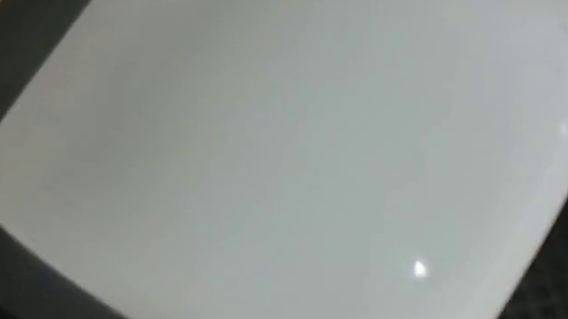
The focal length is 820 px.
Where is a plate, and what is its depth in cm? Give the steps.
Pixel: (290, 173)
Edge pixels: (91, 1), (531, 260)
Span in pixels = √((531 − 91)² + (260 − 1)²) = 511 px
True span ≈ 24.3 cm
Distance = focal length × true span ÷ span in pixels = 820 × 24.3 ÷ 511 = 39.0 cm
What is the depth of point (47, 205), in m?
0.382
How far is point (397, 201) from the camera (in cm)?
38.4
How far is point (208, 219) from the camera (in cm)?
38.4
